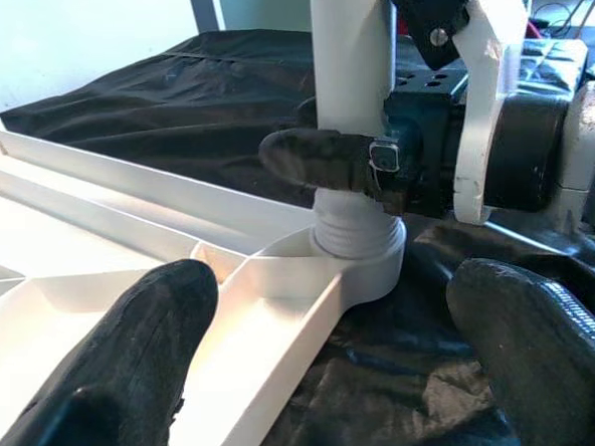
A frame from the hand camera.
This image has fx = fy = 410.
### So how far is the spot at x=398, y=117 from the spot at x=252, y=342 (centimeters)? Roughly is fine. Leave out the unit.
13

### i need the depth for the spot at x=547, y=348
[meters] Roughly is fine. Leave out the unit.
0.07

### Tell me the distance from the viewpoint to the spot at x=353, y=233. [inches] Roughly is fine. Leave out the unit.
8

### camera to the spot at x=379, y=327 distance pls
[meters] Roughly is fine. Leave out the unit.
0.21

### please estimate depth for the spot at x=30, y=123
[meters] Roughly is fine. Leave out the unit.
0.51

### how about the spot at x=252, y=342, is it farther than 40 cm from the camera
no

